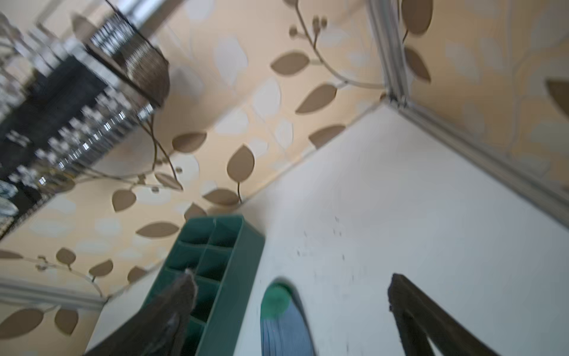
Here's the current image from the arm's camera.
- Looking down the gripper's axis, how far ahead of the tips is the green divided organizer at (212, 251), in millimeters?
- 272 millimeters
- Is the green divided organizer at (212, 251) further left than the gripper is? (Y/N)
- Y
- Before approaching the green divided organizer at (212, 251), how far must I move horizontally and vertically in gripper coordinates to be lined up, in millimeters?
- 177 millimeters to the left and 267 millimeters down
